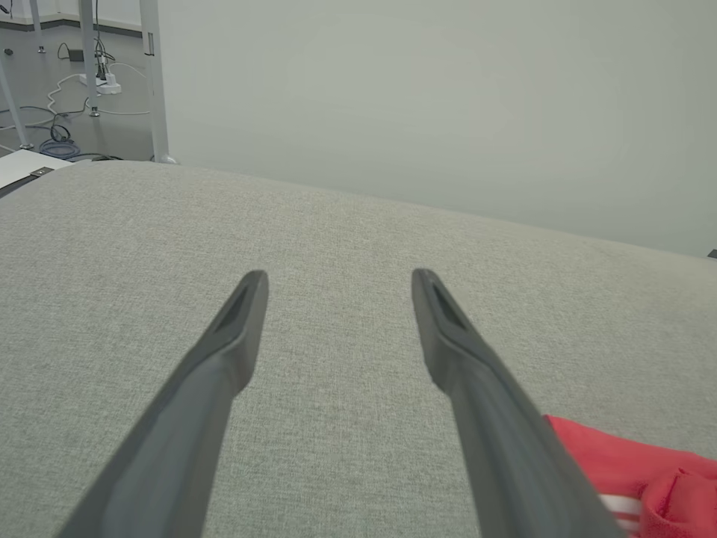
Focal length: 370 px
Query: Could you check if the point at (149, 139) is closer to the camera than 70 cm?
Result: nope
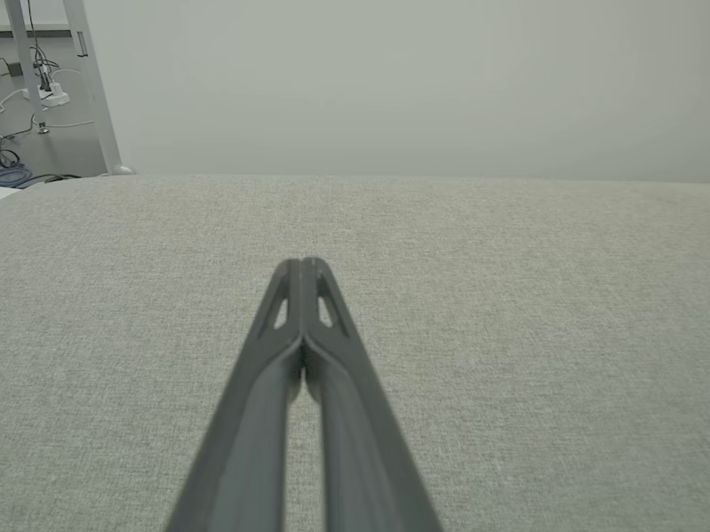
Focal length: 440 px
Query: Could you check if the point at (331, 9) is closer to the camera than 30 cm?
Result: nope
